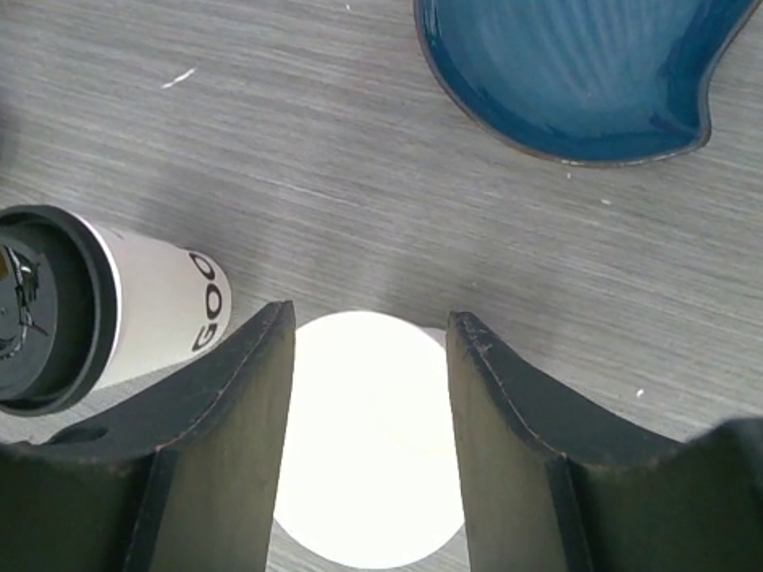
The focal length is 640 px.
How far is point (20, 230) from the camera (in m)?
0.253
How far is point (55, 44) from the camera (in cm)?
41.4
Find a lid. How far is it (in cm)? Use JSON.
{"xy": [23, 306], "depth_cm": 24.9}
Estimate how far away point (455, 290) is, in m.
0.323
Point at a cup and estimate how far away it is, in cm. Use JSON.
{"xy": [59, 307], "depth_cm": 23.9}
